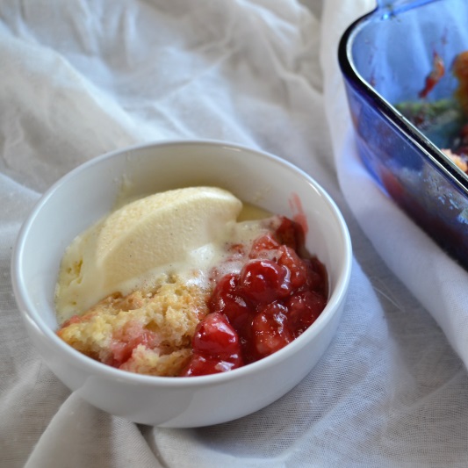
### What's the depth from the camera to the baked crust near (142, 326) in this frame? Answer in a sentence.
The camera depth at the baked crust near (142, 326) is 380 mm.

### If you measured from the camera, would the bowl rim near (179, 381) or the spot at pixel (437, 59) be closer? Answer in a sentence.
The nearer to the camera, of the bowl rim near (179, 381) and the spot at pixel (437, 59), is the bowl rim near (179, 381).

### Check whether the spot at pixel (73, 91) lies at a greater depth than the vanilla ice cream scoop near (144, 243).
Yes

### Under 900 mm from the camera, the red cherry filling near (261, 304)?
Yes

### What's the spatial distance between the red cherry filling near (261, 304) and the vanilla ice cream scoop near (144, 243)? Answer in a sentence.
The direct distance between the red cherry filling near (261, 304) and the vanilla ice cream scoop near (144, 243) works out to 54 mm.

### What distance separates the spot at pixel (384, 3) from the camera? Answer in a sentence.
In this image, the depth of the spot at pixel (384, 3) is roughly 506 mm.

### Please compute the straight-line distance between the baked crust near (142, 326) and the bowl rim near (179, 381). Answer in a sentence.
The baked crust near (142, 326) and the bowl rim near (179, 381) sit about 36 mm from each other.

